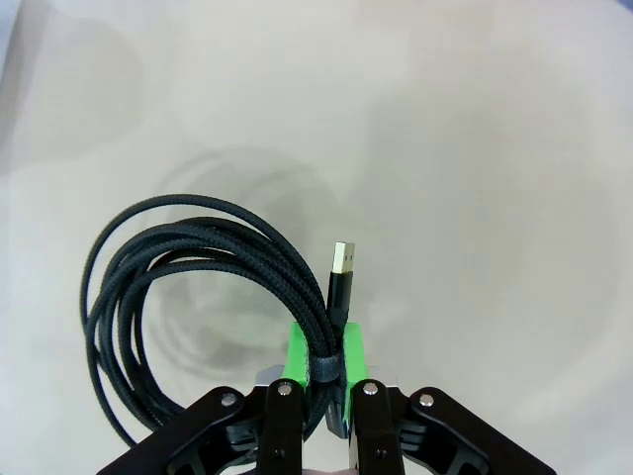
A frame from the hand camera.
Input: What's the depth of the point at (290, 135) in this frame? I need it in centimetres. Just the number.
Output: 17.5
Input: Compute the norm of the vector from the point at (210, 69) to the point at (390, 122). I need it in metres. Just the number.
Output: 0.099
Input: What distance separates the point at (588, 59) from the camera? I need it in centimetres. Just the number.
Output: 15.6
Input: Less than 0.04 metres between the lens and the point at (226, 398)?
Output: No.
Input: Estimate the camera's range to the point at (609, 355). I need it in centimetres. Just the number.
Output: 19.2
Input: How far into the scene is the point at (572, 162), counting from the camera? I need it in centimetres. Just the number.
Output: 17.0
